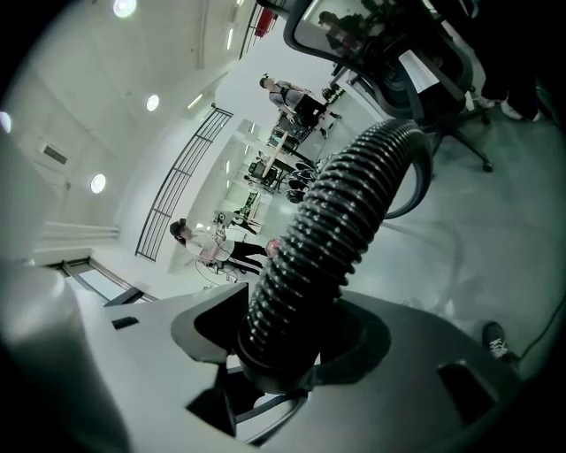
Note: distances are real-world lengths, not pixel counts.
Q: Tell me how far it is between the spot at (180, 182) and the spot at (248, 142).
A: 9.7 feet
Q: What's the range from the camera to the spot at (254, 105)?
A: 12.9 feet
Q: Where along the depth axis is the spot at (361, 275), counting from the camera?
A: 2.8 feet
Q: Estimate how far from the lens the spot at (180, 182) is.
A: 13.2 feet
Q: Would you say the spot at (368, 272) or the spot at (173, 219) is farther from the camera?
A: The spot at (173, 219)
Q: Find the real distance, not the image one, between the spot at (173, 219) and the spot at (179, 117).
A: 14.9 feet
Q: What's the depth to the spot at (179, 117)?
A: 13.4 feet
Q: Give the depth of the spot at (248, 142) relative to the camera.
A: 15.7 feet
